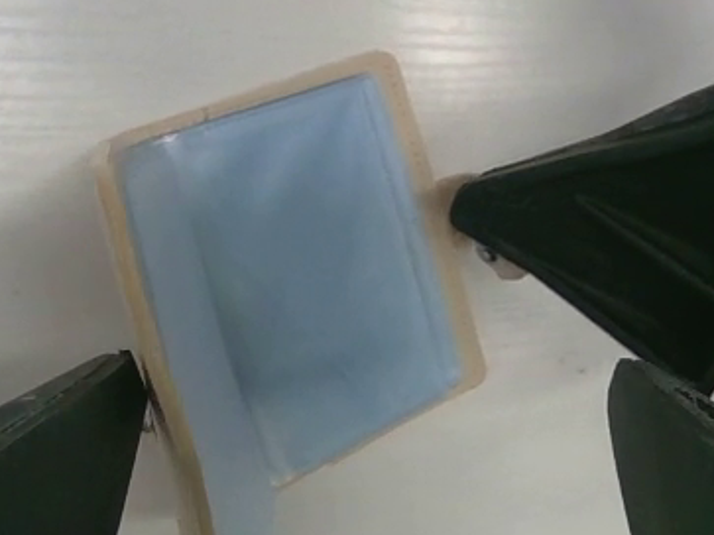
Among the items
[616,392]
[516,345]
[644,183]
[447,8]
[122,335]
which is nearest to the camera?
[616,392]

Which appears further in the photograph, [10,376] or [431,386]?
[431,386]

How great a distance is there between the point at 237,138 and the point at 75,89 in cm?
4.0

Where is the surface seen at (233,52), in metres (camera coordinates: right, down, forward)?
(-0.032, -0.055, 0.223)

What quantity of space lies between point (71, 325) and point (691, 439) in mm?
152

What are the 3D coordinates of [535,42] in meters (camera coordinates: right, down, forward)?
(0.057, -0.072, 0.270)

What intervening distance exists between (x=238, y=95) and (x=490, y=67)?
8.4 cm

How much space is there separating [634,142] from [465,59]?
0.081 meters

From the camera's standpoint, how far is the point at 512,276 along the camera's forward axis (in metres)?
0.269

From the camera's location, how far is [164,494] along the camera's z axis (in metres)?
0.222

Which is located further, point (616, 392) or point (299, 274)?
point (299, 274)

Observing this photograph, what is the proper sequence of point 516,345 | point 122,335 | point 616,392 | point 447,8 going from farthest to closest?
point 516,345
point 447,8
point 122,335
point 616,392

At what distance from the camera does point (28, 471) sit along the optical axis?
0.108 metres

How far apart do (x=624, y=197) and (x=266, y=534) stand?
5.09 inches

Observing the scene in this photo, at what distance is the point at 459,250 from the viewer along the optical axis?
0.857 ft

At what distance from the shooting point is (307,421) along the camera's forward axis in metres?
0.238

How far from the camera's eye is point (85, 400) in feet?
0.411

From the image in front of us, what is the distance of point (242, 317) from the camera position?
0.743 feet

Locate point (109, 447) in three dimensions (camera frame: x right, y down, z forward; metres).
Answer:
(-0.039, 0.028, 0.135)

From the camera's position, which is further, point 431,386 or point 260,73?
point 431,386

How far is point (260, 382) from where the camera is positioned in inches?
9.05

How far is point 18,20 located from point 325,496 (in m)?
0.147

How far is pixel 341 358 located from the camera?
0.793ft
